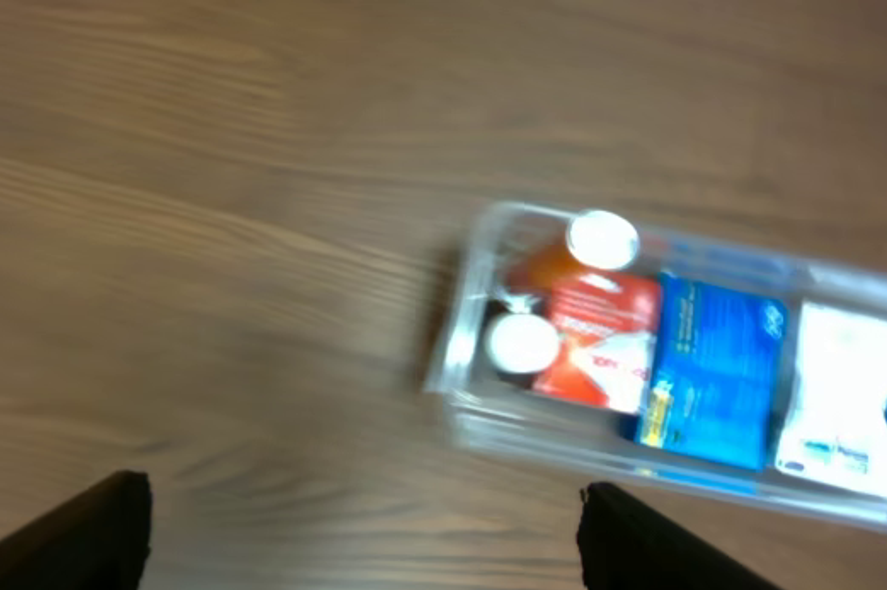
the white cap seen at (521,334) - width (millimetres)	37
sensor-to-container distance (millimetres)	382
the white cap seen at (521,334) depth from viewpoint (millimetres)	268
